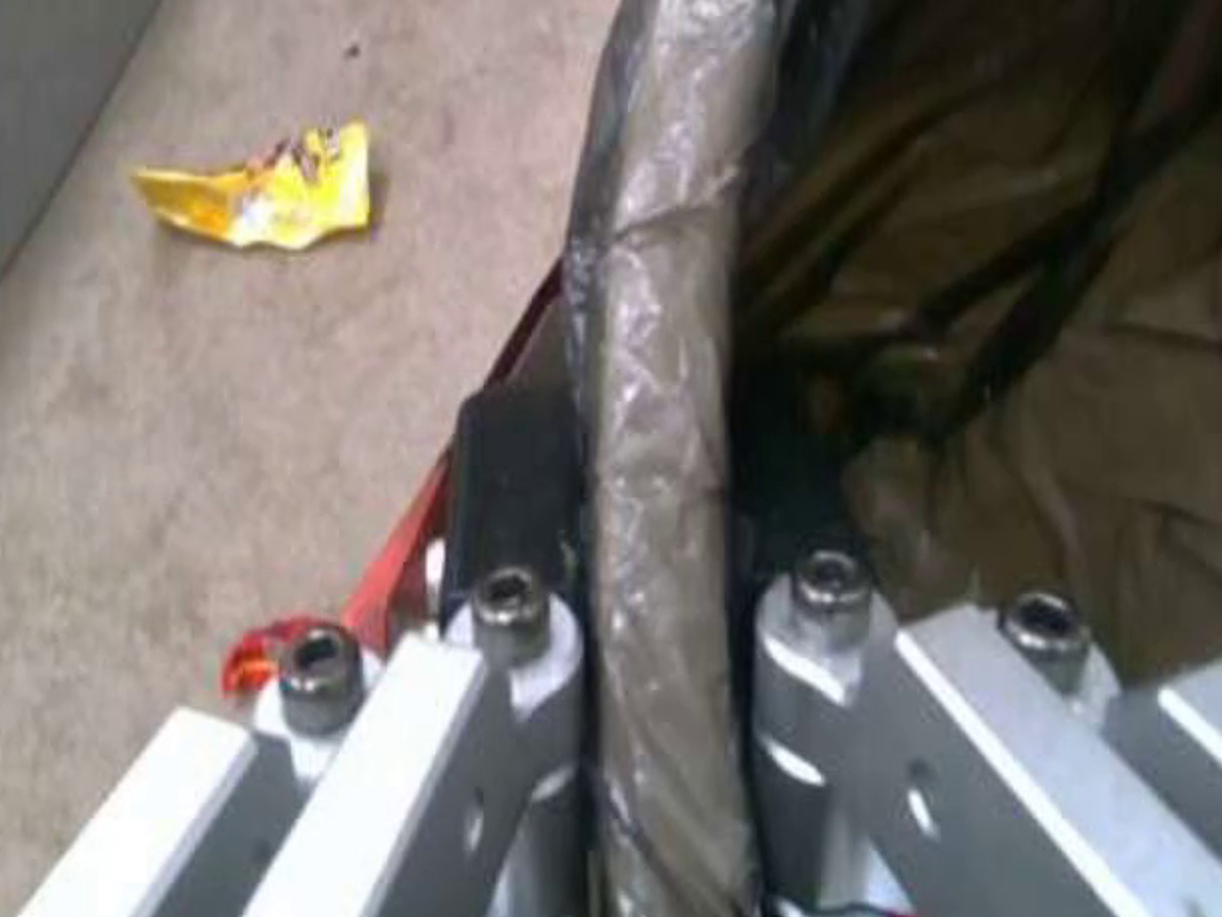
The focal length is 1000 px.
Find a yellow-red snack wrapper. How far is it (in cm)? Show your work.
Location: (301, 193)
Edge pixels: (166, 222), (367, 175)
Size in the image = √((367 - 166)² + (222 - 175)²) = 206 px
Physical size ≈ 18.0 cm
Distance = focal length × physical size / size in the image = 1000 × 18.0 / 206 = 87.4 cm
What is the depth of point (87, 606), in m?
0.718
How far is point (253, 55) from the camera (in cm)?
98.9
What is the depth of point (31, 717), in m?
0.682
